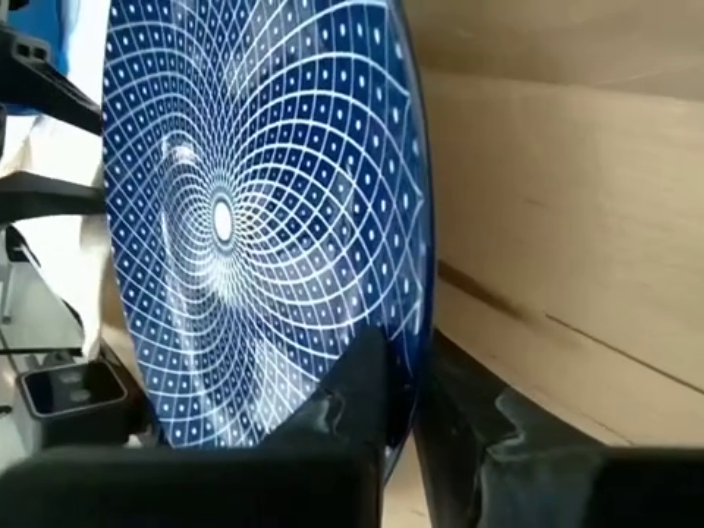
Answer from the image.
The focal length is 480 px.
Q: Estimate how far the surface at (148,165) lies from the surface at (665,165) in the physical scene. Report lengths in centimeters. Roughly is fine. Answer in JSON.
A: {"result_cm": 20}
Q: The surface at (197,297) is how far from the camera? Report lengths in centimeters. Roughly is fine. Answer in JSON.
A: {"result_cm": 20}
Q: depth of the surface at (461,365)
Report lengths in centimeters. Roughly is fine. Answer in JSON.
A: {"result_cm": 8}
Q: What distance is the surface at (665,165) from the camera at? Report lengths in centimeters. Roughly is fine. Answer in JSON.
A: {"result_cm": 10}
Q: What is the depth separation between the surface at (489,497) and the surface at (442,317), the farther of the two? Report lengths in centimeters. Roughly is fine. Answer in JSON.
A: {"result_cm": 7}
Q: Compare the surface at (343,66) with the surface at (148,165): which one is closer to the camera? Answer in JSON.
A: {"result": "surface at (343,66)"}
